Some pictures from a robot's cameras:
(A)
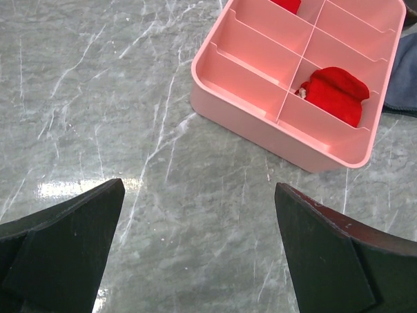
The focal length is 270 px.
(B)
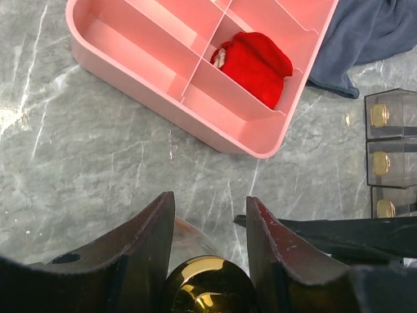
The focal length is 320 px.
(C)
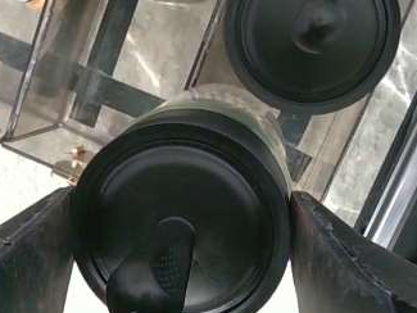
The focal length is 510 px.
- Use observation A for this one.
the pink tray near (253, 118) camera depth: 31.0 cm
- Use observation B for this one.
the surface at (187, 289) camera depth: 11.2 cm
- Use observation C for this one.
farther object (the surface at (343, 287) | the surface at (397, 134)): The surface at (397, 134)
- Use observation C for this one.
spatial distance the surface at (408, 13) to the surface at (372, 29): 11.8 cm
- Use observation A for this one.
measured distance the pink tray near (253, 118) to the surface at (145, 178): 15.1 cm
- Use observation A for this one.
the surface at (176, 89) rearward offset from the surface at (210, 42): 6.5 cm
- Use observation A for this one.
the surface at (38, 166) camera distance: 31.7 cm
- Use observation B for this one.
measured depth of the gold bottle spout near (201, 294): 11.0 cm
